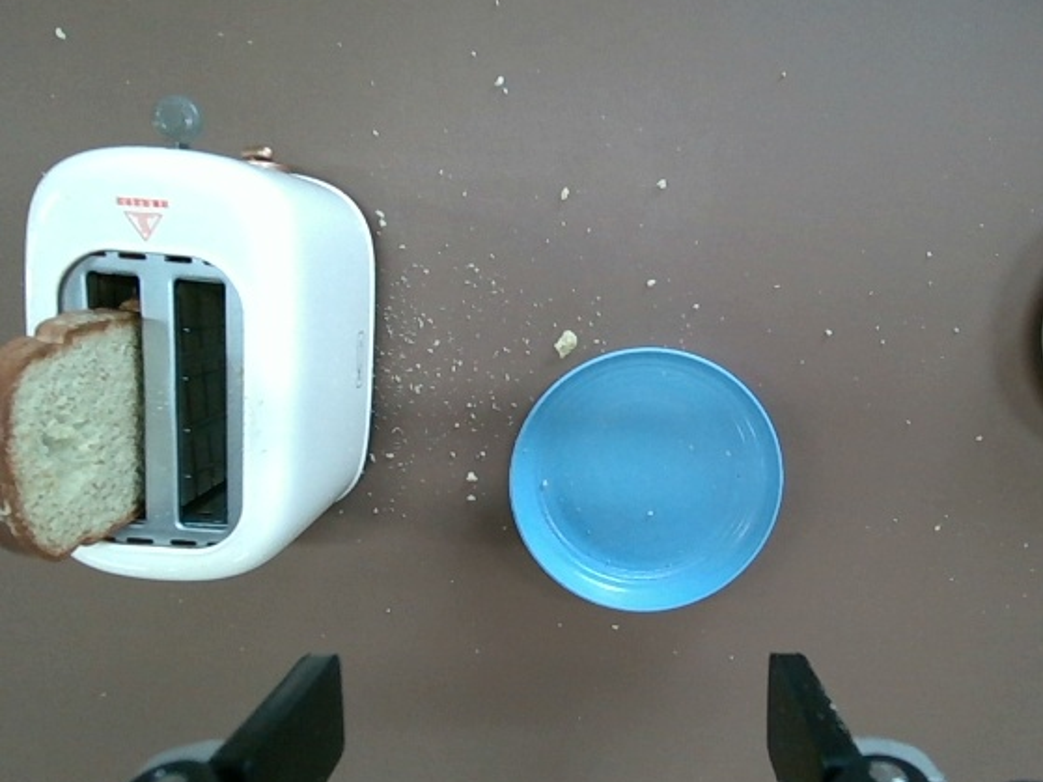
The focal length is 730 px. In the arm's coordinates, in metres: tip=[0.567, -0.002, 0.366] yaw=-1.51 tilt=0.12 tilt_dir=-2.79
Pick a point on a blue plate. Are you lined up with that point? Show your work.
Blue plate: at (646, 478)
Going straight down, the gripper lands at: (570, 383)
Error right in the picture ≈ 0.055 m
Error up in the picture ≈ -0.075 m
Picture right, in the arm's axes = (cos(yaw), sin(yaw)) = (cos(-1.51), sin(-1.51)) = (0.061, -0.998)
Picture up, in the arm's axes = (-sin(yaw), cos(yaw)) = (0.998, 0.061)
Move = error right × picture right + error up × picture up = 0.055 × (0.061, -0.998) + (-0.075) × (0.998, 0.061) = (-0.071, -0.059) m
Target = tip + move = (0.567, -0.002) + (-0.071, -0.059) = (0.496, -0.061) m
Distance to move = √((-0.071)² + (-0.059)²) = 0.092 m
Lined up (within 0.02 m)? 0.092 ≥ 0.02, so no
